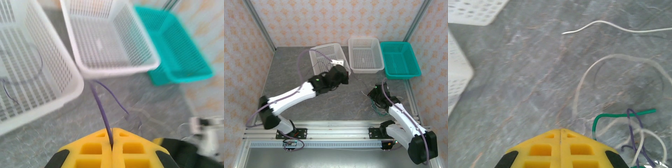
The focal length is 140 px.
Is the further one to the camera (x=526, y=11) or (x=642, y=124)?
(x=526, y=11)

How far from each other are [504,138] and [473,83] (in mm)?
132

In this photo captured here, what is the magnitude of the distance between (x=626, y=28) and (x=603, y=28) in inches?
1.00

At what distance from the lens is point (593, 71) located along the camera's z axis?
0.165 meters

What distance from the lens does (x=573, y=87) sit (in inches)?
6.96

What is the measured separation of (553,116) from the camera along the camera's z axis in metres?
0.190

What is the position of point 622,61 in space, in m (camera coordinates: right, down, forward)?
(0.068, -0.024, 0.150)

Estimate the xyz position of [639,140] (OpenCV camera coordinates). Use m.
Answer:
(0.081, 0.058, 0.141)

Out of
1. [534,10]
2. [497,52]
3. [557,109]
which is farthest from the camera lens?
[497,52]

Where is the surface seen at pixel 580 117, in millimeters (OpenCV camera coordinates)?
(25, 41, 171)

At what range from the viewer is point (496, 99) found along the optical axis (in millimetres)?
248

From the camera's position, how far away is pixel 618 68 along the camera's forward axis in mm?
151

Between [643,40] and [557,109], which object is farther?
[557,109]

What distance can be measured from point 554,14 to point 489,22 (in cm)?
13.4

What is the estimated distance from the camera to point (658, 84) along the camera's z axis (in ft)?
0.438

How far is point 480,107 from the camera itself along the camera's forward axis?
268 millimetres

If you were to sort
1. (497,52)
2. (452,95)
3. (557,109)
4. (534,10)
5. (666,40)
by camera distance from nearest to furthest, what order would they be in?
(666,40) → (557,109) → (534,10) → (497,52) → (452,95)

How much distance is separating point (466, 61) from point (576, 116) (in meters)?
0.246

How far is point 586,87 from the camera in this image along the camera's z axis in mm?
169

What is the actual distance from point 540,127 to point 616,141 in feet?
0.336

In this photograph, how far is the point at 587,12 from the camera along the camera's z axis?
0.556ft

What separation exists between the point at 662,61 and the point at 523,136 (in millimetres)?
203
